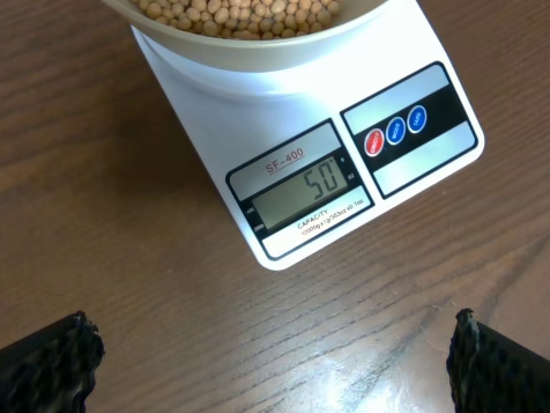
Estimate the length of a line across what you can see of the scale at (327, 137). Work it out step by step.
Real size ≈ 15.3 cm
Edge pixels: (199, 154), (430, 27)
Apparent size = sqrt((430 - 199)^2 + (154 - 27)^2) = 264 px
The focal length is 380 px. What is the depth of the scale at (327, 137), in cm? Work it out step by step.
Depth = focal length * real size / apparent size = 380 * 15.3 / 264 = 22.0 cm
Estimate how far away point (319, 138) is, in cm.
21.3
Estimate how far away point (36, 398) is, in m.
0.077
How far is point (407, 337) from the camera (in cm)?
22.2
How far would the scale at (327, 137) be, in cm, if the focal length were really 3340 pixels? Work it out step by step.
Depth = focal length * real size / apparent size = 3340 * 15.3 / 264 = 193.6 cm
